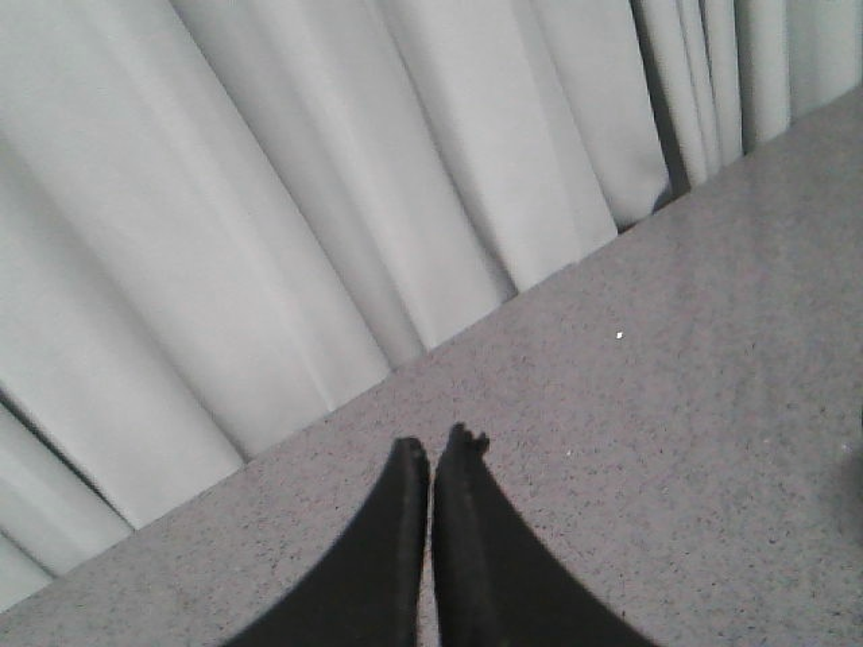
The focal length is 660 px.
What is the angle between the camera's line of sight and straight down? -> 55 deg
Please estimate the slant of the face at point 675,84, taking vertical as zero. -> 8 deg
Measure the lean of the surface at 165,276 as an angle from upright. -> 2 deg
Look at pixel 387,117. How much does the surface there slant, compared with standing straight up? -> 2 deg
